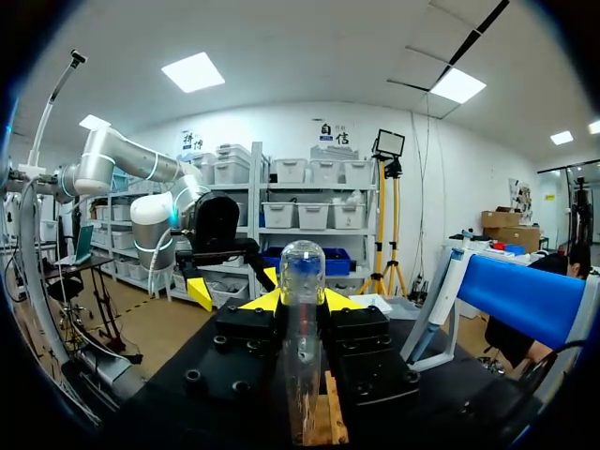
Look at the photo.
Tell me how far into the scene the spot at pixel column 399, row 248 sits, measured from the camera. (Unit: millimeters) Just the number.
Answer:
2283
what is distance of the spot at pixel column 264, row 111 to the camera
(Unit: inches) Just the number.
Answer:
93.4
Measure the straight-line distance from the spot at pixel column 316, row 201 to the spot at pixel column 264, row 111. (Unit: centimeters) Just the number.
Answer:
145.2
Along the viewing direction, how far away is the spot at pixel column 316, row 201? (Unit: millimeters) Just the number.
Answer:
2166
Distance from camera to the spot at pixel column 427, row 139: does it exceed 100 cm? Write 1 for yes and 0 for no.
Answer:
1
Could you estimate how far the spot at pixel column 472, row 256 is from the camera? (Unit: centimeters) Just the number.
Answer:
20.9
